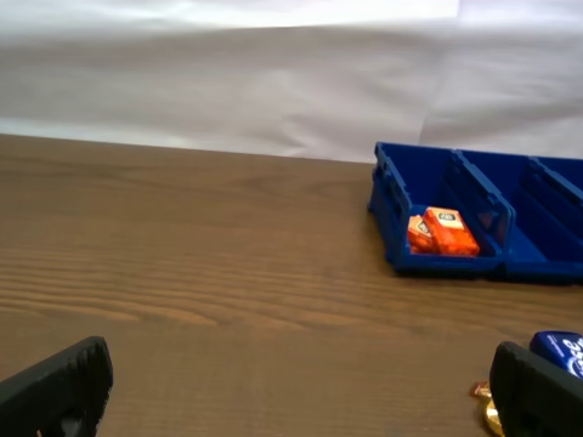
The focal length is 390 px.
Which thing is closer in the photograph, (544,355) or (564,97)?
(544,355)

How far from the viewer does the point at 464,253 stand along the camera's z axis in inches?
14.87

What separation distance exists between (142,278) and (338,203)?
25.7 cm

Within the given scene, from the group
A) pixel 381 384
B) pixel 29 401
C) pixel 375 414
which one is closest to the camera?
pixel 29 401

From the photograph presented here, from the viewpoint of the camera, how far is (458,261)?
0.37 meters

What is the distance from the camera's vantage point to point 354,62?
1.718ft

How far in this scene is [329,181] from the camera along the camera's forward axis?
0.56m

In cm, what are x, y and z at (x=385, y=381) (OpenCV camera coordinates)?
(6.9, 12.0, 28.7)

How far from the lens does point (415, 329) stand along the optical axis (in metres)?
0.33

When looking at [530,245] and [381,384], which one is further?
[530,245]

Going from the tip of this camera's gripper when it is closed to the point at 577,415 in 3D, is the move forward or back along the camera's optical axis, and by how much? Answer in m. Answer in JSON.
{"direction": "back", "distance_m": 0.032}

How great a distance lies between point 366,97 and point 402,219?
245 mm

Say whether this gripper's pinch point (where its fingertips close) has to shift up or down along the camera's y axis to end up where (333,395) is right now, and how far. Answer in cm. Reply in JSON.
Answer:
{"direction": "down", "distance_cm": 8.8}

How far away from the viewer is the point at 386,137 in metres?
0.58

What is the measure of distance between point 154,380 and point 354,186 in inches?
14.53

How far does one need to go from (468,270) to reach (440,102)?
0.905 feet

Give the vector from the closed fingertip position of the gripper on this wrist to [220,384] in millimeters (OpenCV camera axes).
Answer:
(-50, 80, 178)

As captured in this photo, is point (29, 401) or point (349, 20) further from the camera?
point (349, 20)

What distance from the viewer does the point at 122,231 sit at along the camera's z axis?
1.357 feet

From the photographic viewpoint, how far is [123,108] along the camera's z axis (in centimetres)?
56.7

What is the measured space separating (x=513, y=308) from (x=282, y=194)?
0.944 feet

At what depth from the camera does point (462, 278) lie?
397 millimetres

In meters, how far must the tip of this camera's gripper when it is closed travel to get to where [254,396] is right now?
0.20

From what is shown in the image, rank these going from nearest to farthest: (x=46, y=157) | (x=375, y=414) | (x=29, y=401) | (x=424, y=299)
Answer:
(x=29, y=401) < (x=375, y=414) < (x=424, y=299) < (x=46, y=157)

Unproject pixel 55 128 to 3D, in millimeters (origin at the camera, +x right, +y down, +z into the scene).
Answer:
(-354, -136, 587)

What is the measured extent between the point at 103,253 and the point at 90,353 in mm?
320

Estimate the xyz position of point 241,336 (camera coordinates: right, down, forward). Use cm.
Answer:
(-4.0, 9.4, 31.1)
